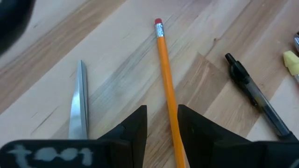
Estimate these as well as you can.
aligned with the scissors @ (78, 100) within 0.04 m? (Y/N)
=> N
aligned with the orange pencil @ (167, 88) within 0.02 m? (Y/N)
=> Y
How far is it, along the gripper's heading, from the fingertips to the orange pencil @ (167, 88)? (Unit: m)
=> about 0.028 m
